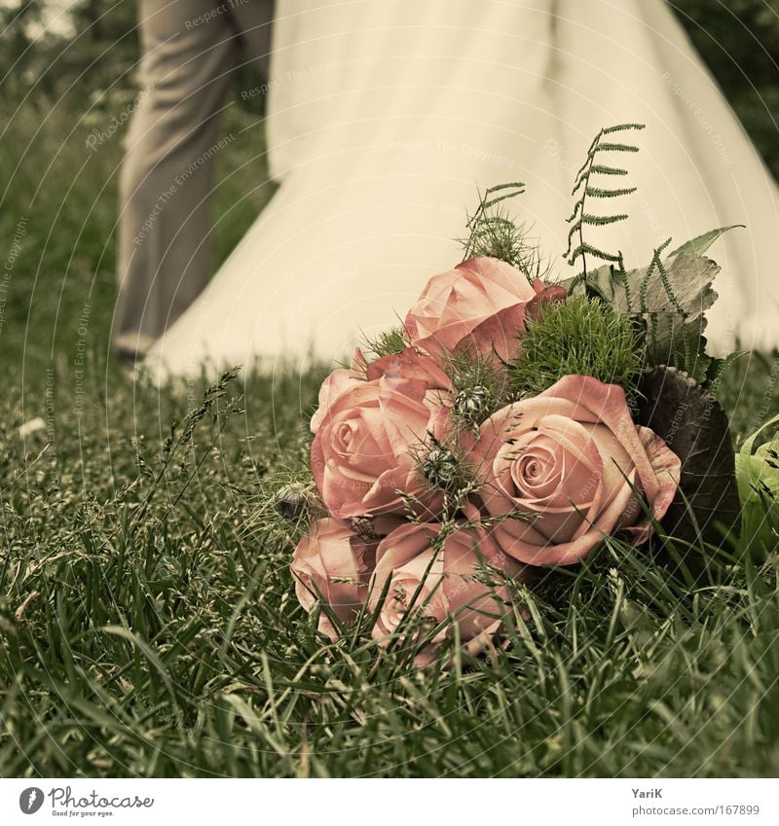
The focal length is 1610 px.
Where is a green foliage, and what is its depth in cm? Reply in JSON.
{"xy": [598, 192], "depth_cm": 68.7}
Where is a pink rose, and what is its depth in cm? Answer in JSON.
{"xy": [571, 471], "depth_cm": 62.0}
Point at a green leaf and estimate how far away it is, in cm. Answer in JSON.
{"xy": [694, 451], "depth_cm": 64.3}
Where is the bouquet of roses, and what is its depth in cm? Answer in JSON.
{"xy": [514, 432], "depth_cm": 63.7}
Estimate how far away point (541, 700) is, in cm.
59.2
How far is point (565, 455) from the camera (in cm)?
62.1
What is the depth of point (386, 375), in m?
0.666
